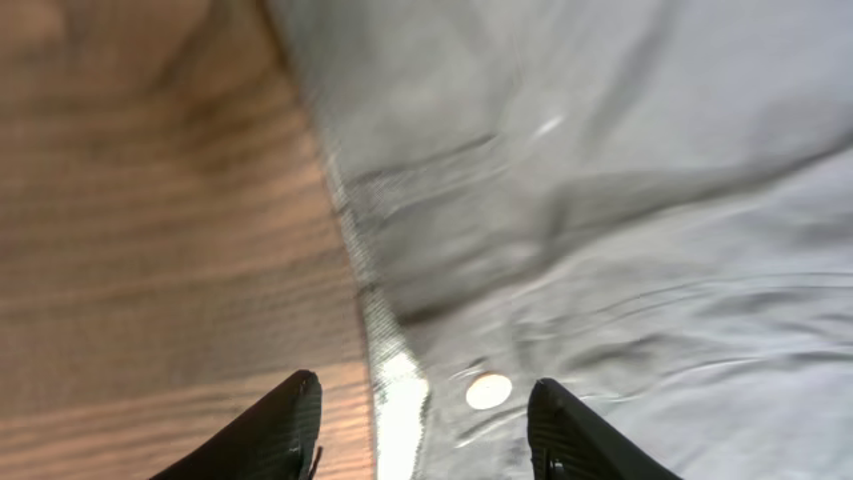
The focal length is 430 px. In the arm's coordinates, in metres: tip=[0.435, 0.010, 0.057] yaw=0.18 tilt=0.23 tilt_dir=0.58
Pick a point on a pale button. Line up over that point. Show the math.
Pale button: pixel (487, 394)
Where the gripper would land: (388, 273)
Gap right in the picture ≈ 0.041 m
Gap up in the picture ≈ -0.061 m
Picture right, in the arm's axes = (cos(yaw), sin(yaw)) = (cos(0.18), sin(0.18)) = (0.984, 0.179)
Picture up, in the arm's axes = (-sin(yaw), cos(yaw)) = (-0.179, 0.984)
Move = gap right × picture right + gap up × picture up = 0.041 × (0.984, 0.179) + (-0.061) × (-0.179, 0.984) = (0.051, -0.053) m
Target = tip + move = (0.435, 0.010) + (0.051, -0.053) = (0.486, -0.043) m
Length of the move = √(0.051² + (-0.053)²) = 0.074 m
Lined up to begin with (within 0.02 m)? 0.074 ≥ 0.02, so no
